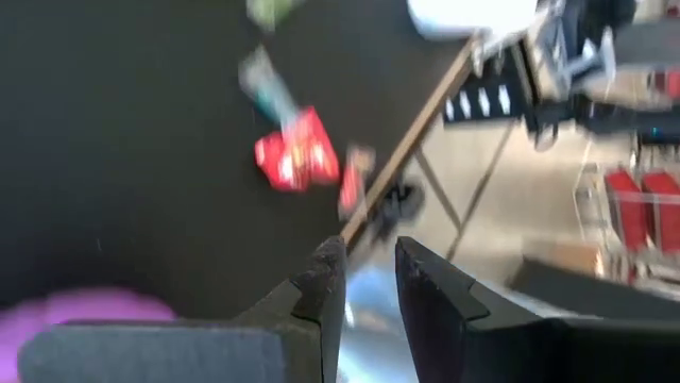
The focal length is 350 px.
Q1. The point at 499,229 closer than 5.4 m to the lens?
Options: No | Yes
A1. Yes

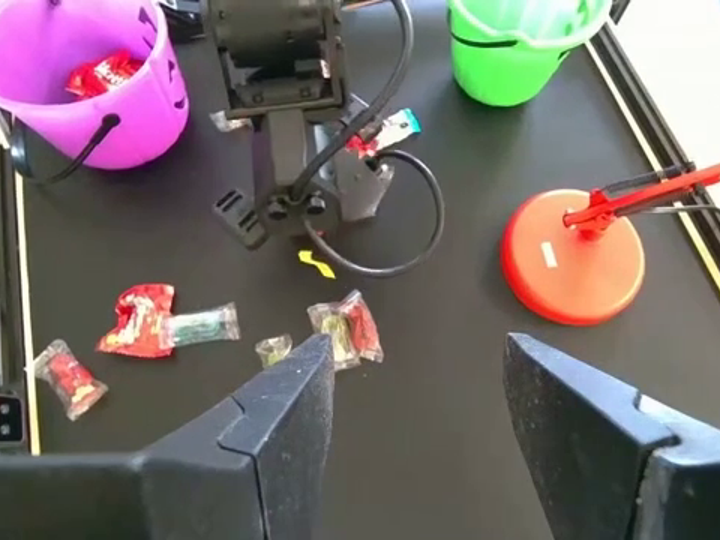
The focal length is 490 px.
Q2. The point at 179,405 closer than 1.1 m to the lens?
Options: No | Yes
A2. Yes

